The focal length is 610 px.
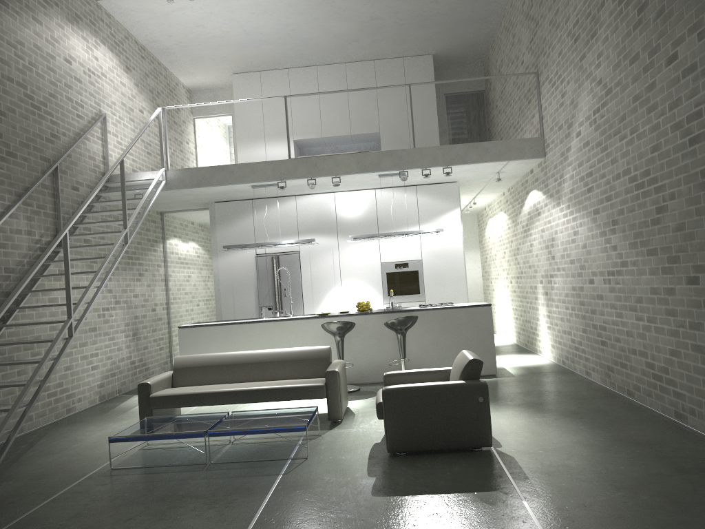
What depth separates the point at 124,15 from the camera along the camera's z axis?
9.88 metres

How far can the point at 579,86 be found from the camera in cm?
707

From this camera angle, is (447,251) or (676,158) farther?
(447,251)

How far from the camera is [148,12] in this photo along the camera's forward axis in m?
9.82

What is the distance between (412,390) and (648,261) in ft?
8.36

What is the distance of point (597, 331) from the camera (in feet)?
23.2

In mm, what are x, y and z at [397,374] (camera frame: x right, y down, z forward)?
(414, 1008, 5606)

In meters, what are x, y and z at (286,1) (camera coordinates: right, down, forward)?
(-1.06, -4.23, 9.83)

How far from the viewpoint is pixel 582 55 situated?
22.6 feet

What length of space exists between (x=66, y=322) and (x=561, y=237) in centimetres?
617

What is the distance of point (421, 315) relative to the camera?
8.42 metres

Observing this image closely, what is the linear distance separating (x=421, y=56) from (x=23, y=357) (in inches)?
368

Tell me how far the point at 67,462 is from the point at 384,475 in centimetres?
294

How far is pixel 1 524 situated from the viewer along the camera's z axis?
3927mm

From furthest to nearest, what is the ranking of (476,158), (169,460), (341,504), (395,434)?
(476,158)
(169,460)
(395,434)
(341,504)

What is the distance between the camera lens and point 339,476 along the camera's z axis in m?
4.41

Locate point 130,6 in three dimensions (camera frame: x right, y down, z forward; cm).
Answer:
(-349, -405, 959)

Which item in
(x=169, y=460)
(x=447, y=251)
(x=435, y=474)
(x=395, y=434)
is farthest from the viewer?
(x=447, y=251)

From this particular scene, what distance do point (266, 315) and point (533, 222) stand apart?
15.5 feet

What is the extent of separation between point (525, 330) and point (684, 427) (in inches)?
237

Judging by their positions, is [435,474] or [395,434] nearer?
[435,474]

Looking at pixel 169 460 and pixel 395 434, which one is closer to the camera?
pixel 395 434

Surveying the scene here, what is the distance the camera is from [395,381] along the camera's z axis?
5600 mm
